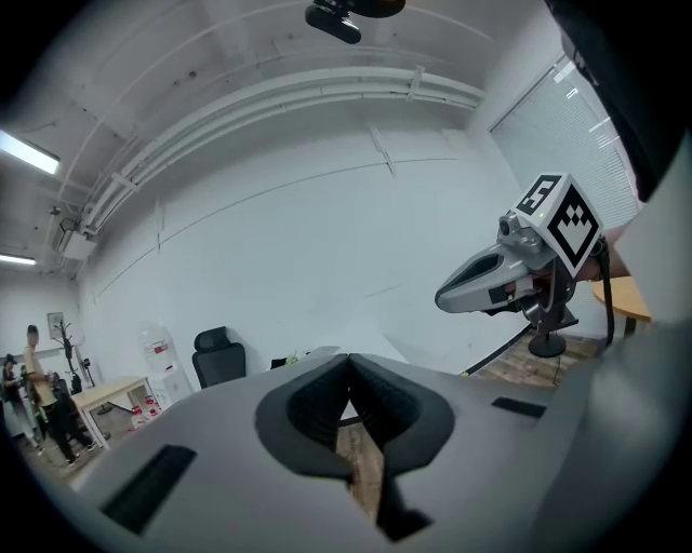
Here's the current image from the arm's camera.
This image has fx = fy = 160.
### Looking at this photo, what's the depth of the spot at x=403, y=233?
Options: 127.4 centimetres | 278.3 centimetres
127.4 centimetres

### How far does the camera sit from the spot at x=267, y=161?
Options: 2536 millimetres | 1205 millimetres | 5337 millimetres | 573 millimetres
1205 millimetres

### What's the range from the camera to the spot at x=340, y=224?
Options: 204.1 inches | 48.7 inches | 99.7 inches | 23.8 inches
48.7 inches

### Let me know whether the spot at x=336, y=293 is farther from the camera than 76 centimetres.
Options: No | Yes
Yes

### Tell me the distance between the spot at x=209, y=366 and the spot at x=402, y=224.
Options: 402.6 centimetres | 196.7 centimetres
196.7 centimetres

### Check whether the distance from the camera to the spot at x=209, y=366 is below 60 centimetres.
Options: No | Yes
No

